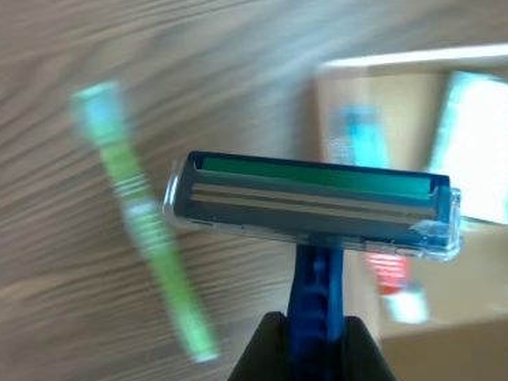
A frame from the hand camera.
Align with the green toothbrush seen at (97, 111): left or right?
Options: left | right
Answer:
left
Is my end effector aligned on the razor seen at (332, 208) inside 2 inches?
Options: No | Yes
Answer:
Yes
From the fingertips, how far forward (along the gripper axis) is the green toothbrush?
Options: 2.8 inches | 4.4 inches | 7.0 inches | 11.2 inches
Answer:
7.0 inches
